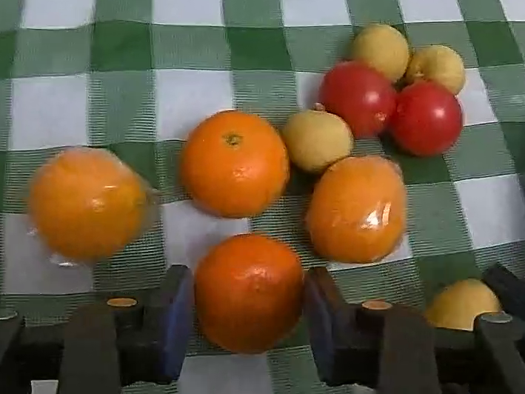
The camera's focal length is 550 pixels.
Input: Determine whether the small yellow fruit near (379,44) is down or up from the largest orange near (235,168) in the image.
Output: Up.
Input: Direction check: does moving the small yellow fruit near (379,44) to the largest orange near (235,168) mean going left or right in the image?
Output: Left.
Input: Is the largest orange near (235,168) small enough across to fit between gripper fingers set to 1.1 in? Return a boolean.
Output: False
